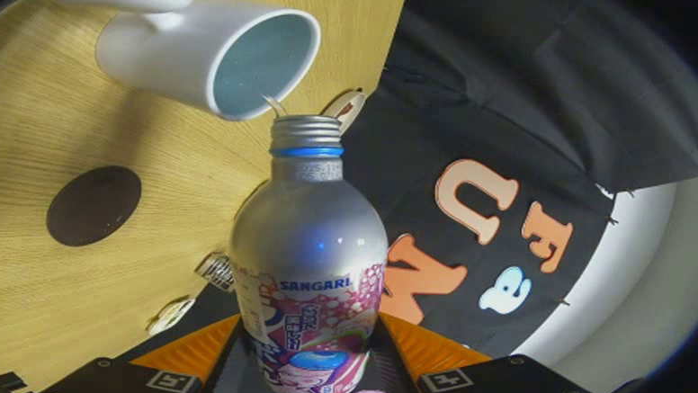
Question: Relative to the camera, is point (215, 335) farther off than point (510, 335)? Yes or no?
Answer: no

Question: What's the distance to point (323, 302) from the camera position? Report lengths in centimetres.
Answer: 10 cm, roughly.

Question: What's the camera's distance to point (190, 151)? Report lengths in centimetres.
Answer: Roughly 28 cm.

